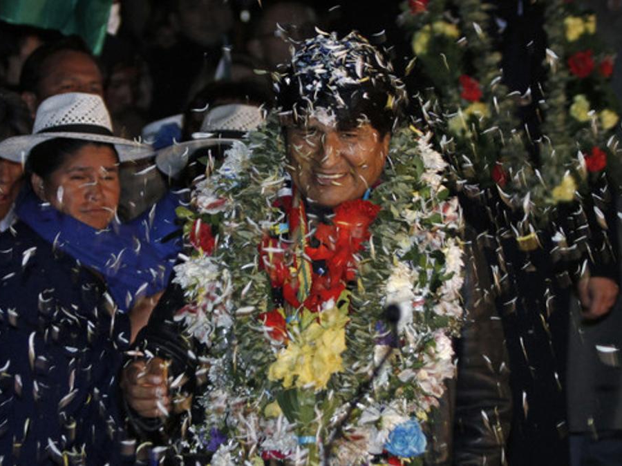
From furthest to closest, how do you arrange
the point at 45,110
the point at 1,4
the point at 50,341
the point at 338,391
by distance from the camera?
the point at 1,4 > the point at 45,110 > the point at 50,341 > the point at 338,391

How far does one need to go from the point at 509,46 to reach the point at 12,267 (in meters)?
2.66

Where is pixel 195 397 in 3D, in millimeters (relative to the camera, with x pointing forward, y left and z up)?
(4607, 353, -504)

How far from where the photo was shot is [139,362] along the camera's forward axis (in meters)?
4.58

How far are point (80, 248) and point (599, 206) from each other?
2301 millimetres

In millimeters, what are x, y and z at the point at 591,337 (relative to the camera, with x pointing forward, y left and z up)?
(6860, -1279, -475)

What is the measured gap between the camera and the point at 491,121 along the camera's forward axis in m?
6.78

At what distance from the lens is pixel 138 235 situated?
6.27 meters

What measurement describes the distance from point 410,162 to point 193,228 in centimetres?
72

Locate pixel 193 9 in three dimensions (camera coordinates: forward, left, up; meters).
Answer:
(9.49, 0.74, 1.41)

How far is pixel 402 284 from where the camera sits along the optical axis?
14.7 feet

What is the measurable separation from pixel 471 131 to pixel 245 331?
2.74m

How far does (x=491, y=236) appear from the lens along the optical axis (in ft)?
18.9

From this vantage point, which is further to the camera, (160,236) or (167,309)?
(160,236)

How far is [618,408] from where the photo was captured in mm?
6828

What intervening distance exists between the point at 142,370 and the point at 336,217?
745 mm

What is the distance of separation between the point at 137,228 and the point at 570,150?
6.44 feet

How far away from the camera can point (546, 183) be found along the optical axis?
6.51 m

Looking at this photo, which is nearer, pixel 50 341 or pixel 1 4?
pixel 50 341

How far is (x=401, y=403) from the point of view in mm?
4378

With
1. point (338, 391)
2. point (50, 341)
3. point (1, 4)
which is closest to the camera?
point (338, 391)

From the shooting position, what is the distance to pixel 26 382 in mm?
5275

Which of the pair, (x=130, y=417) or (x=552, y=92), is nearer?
(x=130, y=417)
